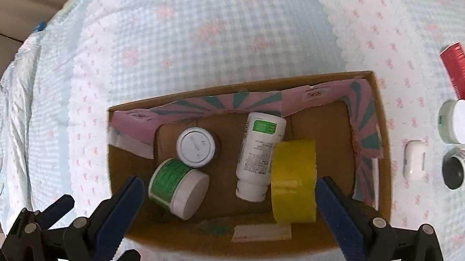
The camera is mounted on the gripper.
(1) How wide must the gripper open to fit around the white lid?
A) 5 centimeters B) 3 centimeters
Solution: A
(2) Say the depth of the white bottle.
A) 22 centimeters B) 40 centimeters
Solution: A
(3) How far does the yellow tape roll lie from the point of view of this shot?
A) 28 centimeters B) 17 centimeters
Solution: B
(4) which is nearer, the green-labelled white jar or the open cardboard box
A) the green-labelled white jar B) the open cardboard box
Solution: B
